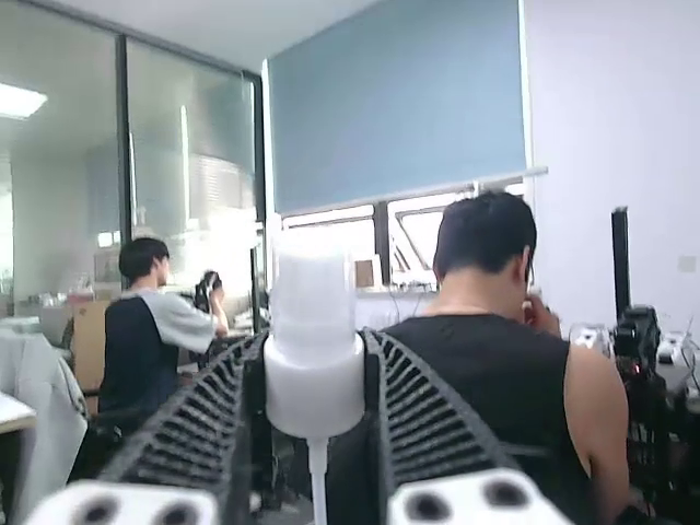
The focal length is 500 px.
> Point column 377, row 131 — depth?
Close to 2.72 metres.
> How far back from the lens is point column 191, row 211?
Its depth is about 3.09 metres.
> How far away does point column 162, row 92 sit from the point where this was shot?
3.00 metres, roughly.
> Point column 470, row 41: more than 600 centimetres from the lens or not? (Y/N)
N
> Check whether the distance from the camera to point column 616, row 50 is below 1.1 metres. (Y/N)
N
